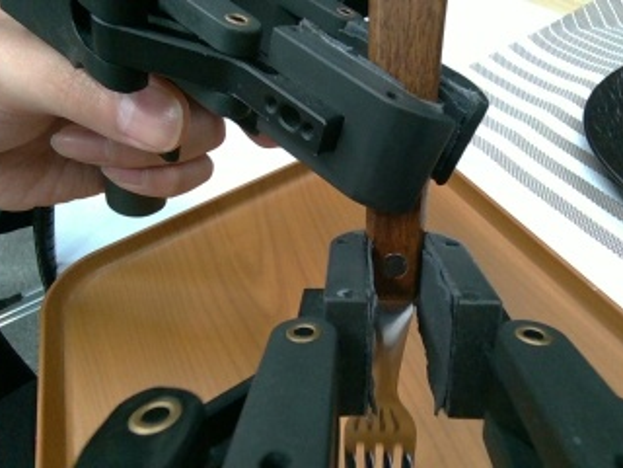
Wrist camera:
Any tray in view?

yep

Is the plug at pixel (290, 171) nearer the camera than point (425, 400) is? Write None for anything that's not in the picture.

None

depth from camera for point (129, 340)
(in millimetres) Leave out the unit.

252

